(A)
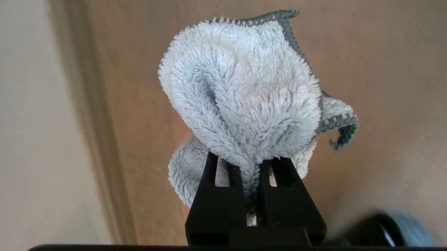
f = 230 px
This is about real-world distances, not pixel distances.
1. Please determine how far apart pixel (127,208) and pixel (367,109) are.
Roughly 56.0 cm in a straight line.
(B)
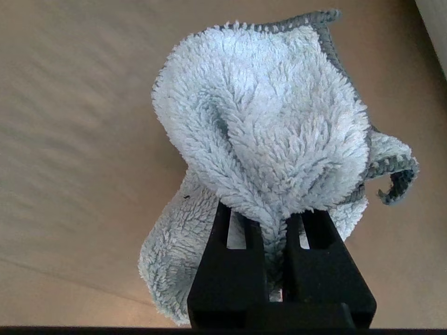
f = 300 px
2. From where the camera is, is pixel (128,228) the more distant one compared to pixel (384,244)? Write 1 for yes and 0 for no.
0
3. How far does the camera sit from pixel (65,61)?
The depth is 19.5 cm.
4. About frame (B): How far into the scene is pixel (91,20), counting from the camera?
Depth: 19.9 cm.
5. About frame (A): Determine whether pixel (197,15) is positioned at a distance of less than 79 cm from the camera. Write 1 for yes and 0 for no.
1
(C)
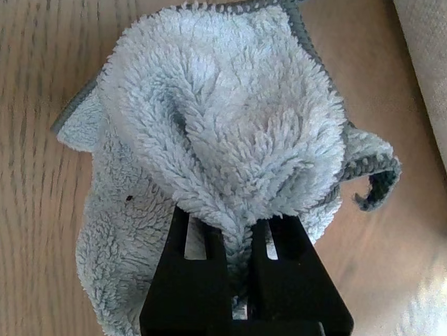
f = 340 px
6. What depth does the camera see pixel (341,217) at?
About 32.8 cm from the camera.
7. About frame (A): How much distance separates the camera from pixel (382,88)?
About 38.6 cm from the camera.
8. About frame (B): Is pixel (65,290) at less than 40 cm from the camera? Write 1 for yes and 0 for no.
1
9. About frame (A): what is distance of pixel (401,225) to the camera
Maybe 42.5 cm.
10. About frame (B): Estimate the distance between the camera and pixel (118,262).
Its depth is about 20.9 cm.
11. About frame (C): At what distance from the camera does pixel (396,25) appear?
Pixel (396,25) sits about 27.8 cm away.
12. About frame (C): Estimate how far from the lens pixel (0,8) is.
I'd say 17.2 cm.
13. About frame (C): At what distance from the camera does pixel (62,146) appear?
The depth is 20.0 cm.
